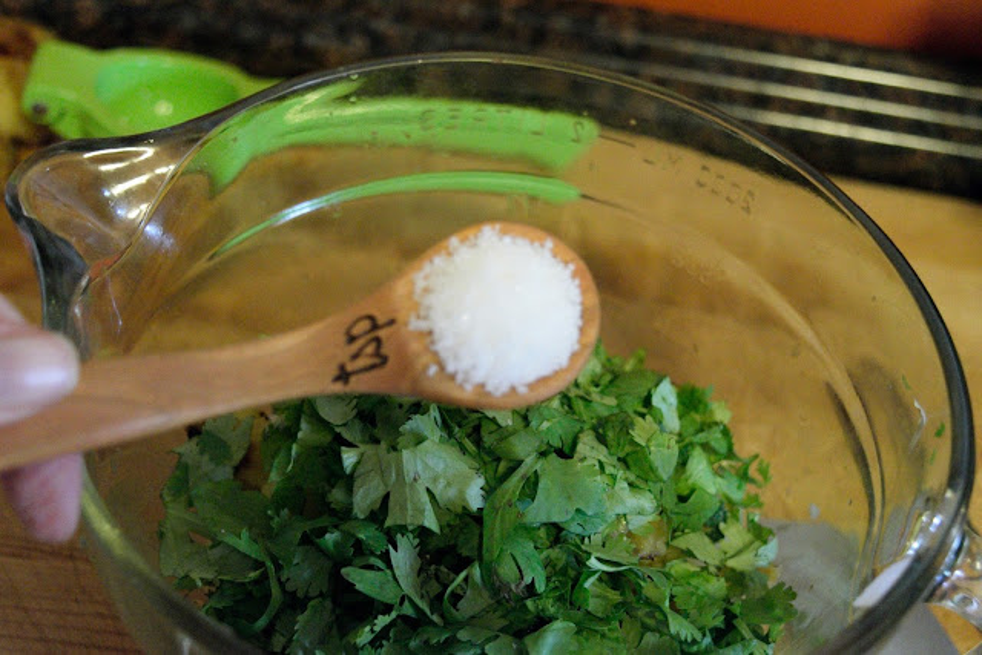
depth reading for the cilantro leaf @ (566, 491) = 286 millimeters
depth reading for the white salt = 273 millimeters
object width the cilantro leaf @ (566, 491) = 17 millimeters
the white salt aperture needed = 31 millimeters
